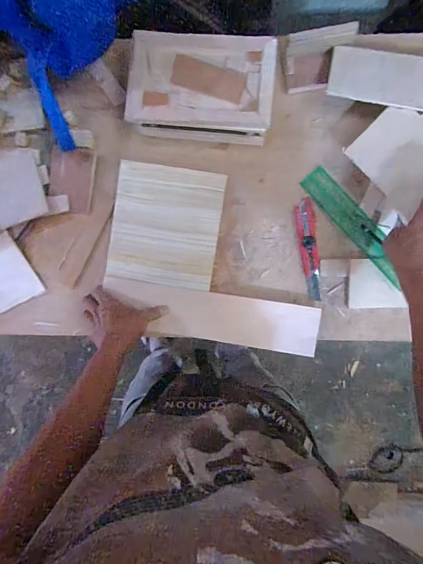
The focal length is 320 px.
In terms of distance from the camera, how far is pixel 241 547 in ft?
0.643

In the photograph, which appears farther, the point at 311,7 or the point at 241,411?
the point at 311,7

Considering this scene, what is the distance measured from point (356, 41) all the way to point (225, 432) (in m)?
0.611

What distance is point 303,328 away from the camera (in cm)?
57.1

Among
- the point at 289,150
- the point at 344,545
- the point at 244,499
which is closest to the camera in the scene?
the point at 344,545

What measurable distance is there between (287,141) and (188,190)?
19.2 centimetres

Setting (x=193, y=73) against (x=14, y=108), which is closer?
(x=193, y=73)

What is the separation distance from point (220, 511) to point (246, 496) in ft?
0.086

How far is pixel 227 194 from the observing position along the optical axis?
577 millimetres

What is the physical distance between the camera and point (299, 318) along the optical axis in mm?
573

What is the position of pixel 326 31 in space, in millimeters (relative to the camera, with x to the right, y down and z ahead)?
(182, -396, 508)

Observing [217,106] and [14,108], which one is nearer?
[217,106]

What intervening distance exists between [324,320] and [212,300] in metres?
0.205

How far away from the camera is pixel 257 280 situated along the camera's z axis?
584 millimetres

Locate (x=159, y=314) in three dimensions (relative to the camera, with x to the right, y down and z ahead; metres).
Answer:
(-0.090, 0.057, 0.556)

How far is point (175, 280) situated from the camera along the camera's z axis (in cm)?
58.1

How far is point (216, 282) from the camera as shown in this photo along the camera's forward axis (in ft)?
1.915

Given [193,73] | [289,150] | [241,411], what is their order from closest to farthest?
1. [241,411]
2. [193,73]
3. [289,150]

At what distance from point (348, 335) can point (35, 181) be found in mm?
616

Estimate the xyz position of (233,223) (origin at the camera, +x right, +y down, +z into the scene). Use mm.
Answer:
(39, -106, 580)

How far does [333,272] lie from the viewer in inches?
22.45

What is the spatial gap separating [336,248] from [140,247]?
345 millimetres

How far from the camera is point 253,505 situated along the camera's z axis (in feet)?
0.746
